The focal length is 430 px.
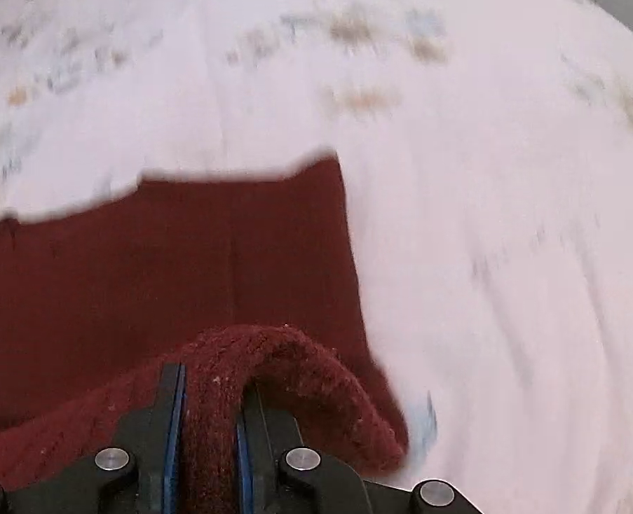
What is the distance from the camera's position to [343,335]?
273 mm

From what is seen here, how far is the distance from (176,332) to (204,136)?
224 mm

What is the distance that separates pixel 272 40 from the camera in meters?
0.526

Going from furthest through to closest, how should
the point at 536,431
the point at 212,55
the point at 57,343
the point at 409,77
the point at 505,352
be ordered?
the point at 212,55 → the point at 409,77 → the point at 57,343 → the point at 505,352 → the point at 536,431

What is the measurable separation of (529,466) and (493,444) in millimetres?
30

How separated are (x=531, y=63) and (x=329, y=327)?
40.2cm

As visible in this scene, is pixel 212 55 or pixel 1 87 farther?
pixel 1 87

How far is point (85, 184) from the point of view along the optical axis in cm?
41.1

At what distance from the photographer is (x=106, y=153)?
439 mm

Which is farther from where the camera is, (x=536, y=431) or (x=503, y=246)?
(x=503, y=246)

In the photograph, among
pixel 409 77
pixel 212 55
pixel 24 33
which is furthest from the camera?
pixel 24 33

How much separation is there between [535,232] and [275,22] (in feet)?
1.521

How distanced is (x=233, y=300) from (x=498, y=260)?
0.196m

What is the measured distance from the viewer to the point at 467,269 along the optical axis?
0.988 feet

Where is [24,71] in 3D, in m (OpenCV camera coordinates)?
(-0.570, -0.393, 0.675)

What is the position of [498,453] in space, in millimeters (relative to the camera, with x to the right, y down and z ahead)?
(117, 115, 228)

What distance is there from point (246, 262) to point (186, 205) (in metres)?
0.087

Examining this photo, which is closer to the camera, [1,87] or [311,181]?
[311,181]

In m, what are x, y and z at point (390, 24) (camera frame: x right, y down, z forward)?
(0.114, -0.302, 0.512)

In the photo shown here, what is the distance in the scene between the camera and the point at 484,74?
1.395 ft

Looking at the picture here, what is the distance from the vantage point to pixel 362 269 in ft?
1.025

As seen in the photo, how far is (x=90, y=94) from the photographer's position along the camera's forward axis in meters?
0.536

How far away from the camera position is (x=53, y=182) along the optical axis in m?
0.424
